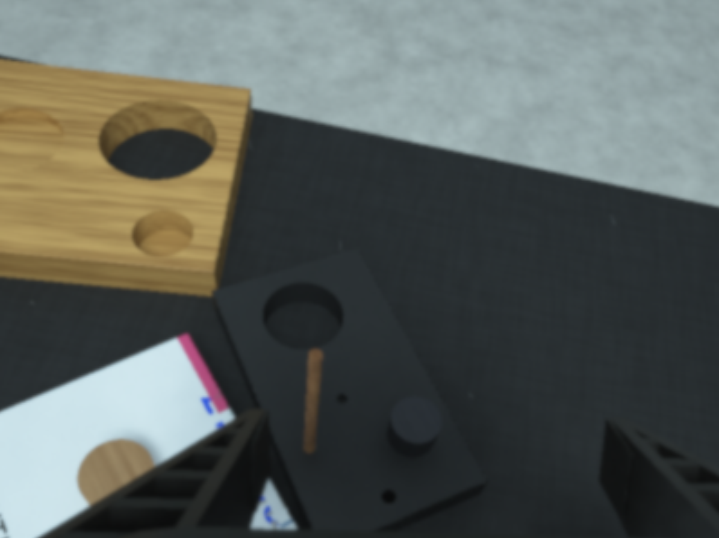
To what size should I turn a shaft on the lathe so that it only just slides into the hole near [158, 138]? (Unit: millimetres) 55 mm
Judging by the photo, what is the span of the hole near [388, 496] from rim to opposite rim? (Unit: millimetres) 6 mm
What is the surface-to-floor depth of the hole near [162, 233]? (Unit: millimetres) 14 mm
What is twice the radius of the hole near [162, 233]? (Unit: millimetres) 26 mm
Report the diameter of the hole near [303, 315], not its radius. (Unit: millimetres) 34 mm
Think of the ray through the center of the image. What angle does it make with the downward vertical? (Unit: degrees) 38 degrees
